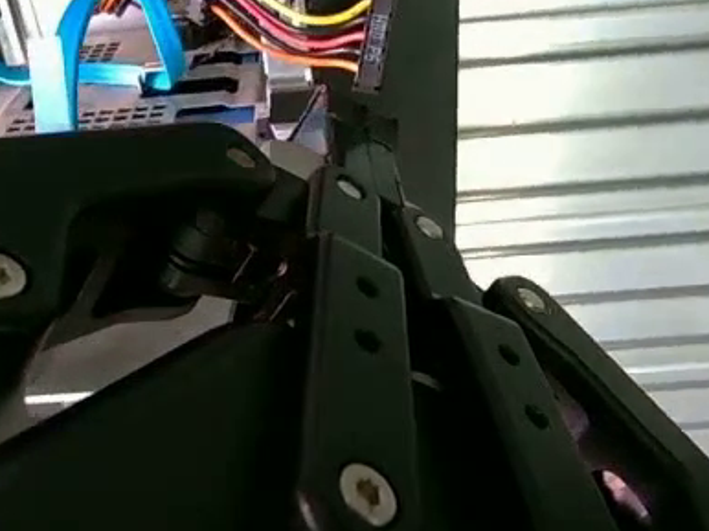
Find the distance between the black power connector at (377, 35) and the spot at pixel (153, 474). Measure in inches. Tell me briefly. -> roughly 4.8 inches
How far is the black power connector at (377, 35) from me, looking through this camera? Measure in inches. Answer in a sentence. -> It's about 6.4 inches away.
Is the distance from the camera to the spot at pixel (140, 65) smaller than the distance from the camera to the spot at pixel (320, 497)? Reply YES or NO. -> NO
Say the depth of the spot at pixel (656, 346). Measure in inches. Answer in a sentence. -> I'd say 19.5 inches.
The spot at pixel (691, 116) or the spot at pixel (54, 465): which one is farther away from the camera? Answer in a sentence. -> That's the spot at pixel (691, 116).
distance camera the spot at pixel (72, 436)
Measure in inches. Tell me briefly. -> Roughly 2.6 inches.
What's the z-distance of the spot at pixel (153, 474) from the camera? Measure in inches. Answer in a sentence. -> I'd estimate 2.6 inches.
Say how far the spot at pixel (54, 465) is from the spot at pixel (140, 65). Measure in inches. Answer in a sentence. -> It's about 9.2 inches.
